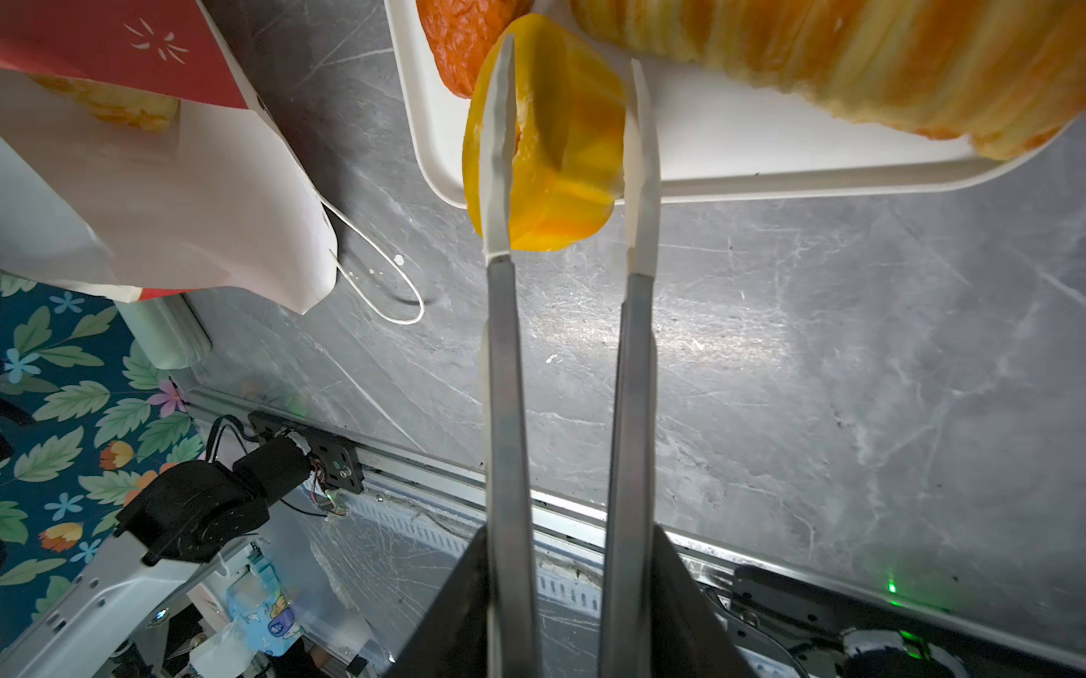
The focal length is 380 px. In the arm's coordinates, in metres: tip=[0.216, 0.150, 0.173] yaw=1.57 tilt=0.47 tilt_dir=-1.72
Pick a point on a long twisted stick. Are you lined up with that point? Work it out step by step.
Long twisted stick: at (822, 52)
Spot straight below the gripper: (564, 545)
Error right in the picture ≈ 0.042 m
Error up in the picture ≈ 0.117 m
Picture right, in the arm's axes = (cos(yaw), sin(yaw)) = (cos(1.57), sin(1.57)) = (0.001, 1.000)
Picture up, in the arm's axes = (-sin(yaw), cos(yaw)) = (-1.000, 0.001)
Move = error right × picture right + error up × picture up = 0.042 × (0.001, 1.000) + 0.117 × (-1.000, 0.001) = (-0.117, 0.042) m
Target = tip + move = (0.216, 0.150) + (-0.117, 0.042) = (0.099, 0.192) m
Length of the move = √((-0.117)² + 0.042²) = 0.124 m
Lined up (within 0.02 m)? 0.124 ≥ 0.02, so no
